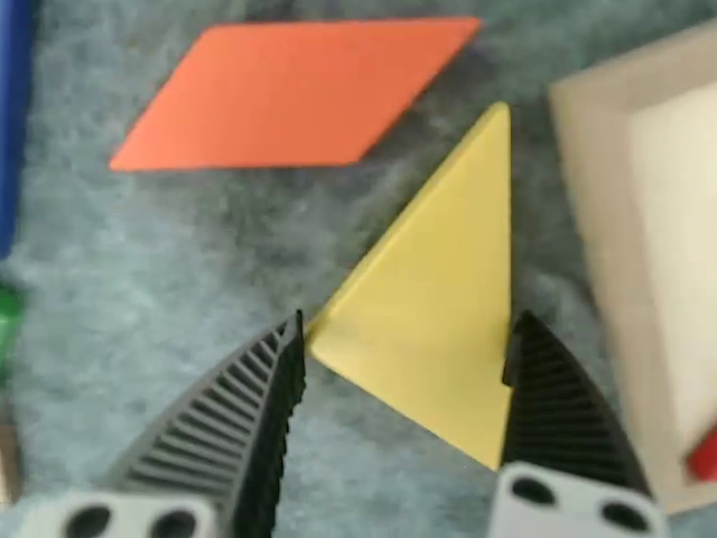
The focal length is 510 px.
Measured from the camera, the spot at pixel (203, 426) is 8.7 centimetres away.
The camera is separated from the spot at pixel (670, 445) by 12.6 centimetres.
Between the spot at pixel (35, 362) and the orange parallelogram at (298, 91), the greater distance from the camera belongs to the spot at pixel (35, 362).
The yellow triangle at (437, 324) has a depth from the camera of 10.7 centimetres.
